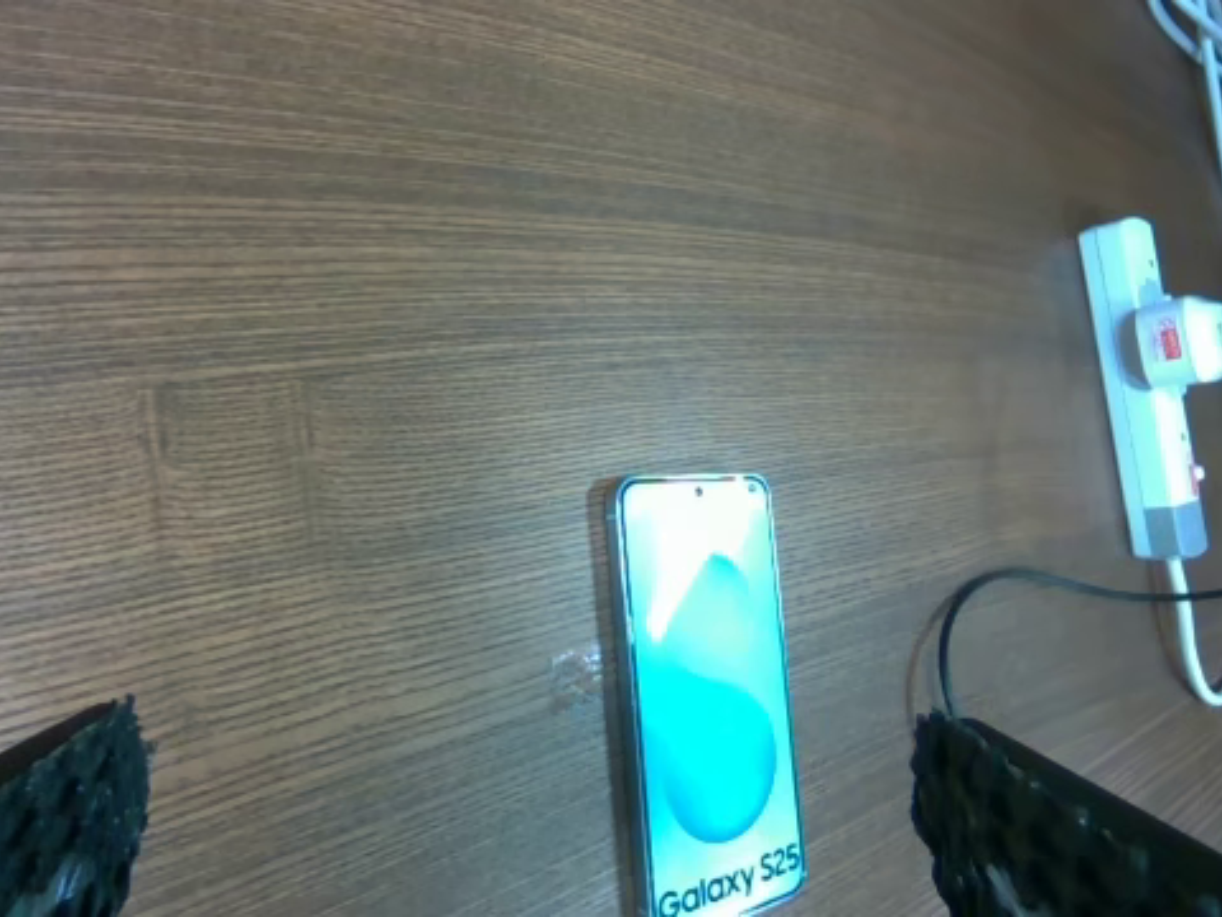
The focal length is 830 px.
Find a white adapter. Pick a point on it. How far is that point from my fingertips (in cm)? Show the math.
Where the fingertips would meet: pixel (538, 753), depth ~ 9.5 cm
White adapter: pixel (1169, 345), depth ~ 45.1 cm
Forward = object depth - fingertip depth = 45.1 - 9.5 = 35.6 cm
Right of the fingertips ~ 34.5 cm
Down from the fingertips ~ -9.8 cm
Total distance = sqrt(forward**2 + right**2 + down**2) = sqrt(35.6**2 + 34.5**2 + (-9.8)**2) = 50.5 cm
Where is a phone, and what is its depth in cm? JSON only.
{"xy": [693, 533], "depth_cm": 27.6}
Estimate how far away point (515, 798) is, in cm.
23.6
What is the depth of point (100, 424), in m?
0.190
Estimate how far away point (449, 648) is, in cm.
23.1
